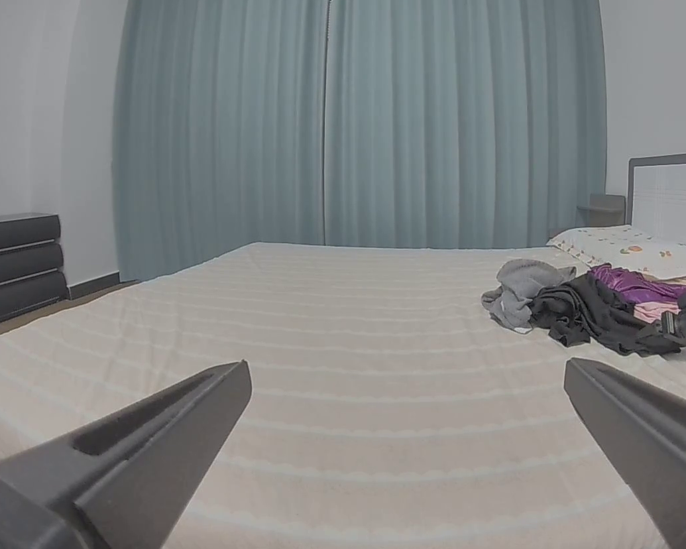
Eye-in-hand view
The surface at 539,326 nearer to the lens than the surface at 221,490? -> No.
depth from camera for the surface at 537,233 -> 177.6 centimeters.
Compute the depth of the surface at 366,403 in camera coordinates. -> 51.8 centimeters.
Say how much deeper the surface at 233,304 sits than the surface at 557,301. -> 26.3 centimeters.
